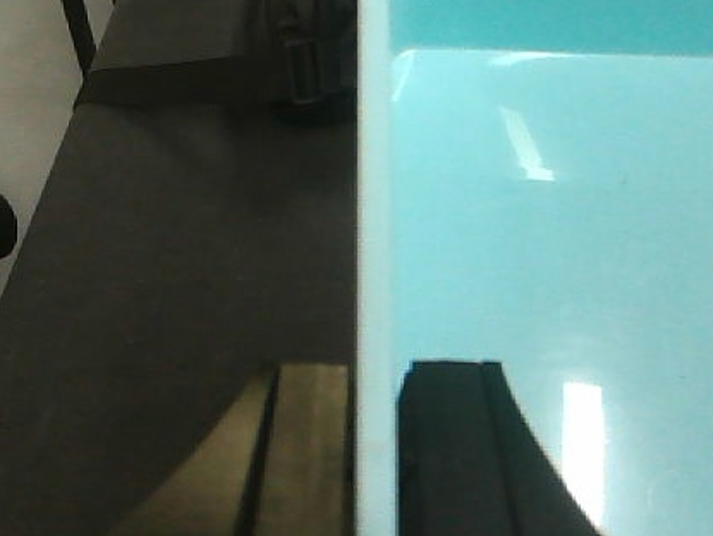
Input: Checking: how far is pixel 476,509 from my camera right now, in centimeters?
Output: 7.8 cm
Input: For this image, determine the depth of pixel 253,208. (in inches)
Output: 23.5 in
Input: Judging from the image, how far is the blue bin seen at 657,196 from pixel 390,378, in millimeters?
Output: 138 mm
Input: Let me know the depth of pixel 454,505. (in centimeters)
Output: 7.9 cm
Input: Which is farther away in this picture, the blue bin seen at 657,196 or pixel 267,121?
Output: Pixel 267,121
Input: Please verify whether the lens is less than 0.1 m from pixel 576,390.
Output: No
